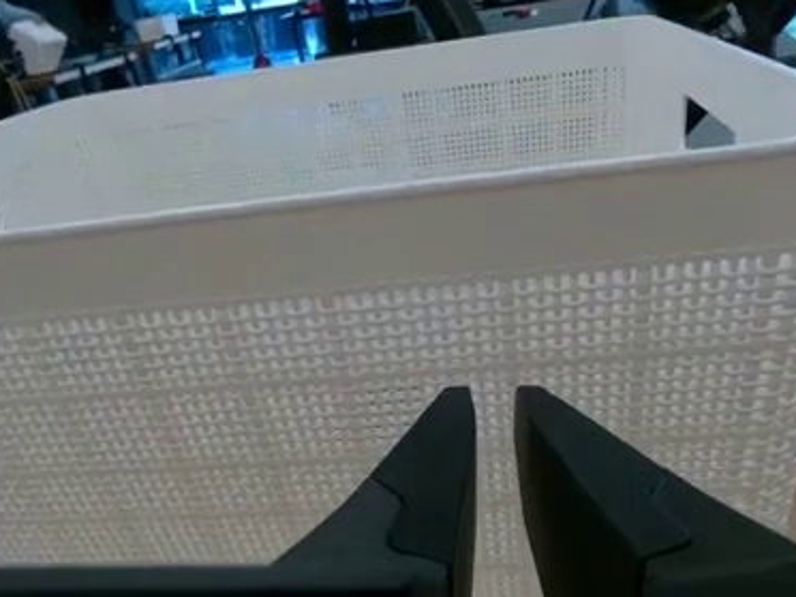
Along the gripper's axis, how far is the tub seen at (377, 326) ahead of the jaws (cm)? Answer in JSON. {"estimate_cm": 6.6}
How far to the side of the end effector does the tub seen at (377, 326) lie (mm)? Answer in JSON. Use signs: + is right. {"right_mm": -22}
